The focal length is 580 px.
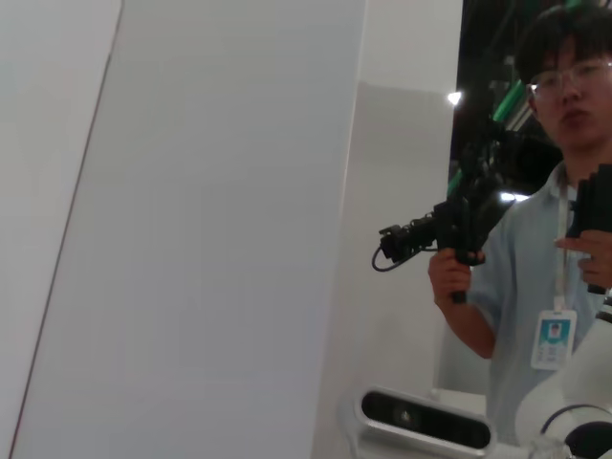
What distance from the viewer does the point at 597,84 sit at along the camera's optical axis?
1.005 metres

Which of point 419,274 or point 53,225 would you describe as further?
point 419,274

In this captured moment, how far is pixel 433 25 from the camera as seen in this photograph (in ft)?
6.869

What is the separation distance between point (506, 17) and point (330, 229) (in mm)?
3460

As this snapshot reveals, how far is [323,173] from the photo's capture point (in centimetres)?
89.1

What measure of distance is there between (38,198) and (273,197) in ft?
1.047

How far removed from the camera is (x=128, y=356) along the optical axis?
818mm

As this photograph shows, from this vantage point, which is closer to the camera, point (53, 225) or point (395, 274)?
point (53, 225)

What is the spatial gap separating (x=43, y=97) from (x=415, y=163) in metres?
1.397

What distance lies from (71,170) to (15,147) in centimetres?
14.7

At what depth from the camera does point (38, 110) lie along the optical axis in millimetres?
727

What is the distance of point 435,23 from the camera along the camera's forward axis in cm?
209.7

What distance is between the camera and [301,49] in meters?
0.932

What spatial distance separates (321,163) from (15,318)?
47.5cm

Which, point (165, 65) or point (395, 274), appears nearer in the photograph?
point (165, 65)

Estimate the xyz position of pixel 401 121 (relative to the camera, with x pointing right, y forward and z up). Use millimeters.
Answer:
(344, 1977, 374)

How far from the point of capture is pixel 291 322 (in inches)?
33.17

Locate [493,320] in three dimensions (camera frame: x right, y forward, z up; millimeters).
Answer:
(397, 1197, -181)

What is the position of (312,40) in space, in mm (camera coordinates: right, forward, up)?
(20, 937, 307)

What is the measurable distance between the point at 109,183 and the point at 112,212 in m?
0.045

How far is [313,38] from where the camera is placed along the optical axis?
93.8cm
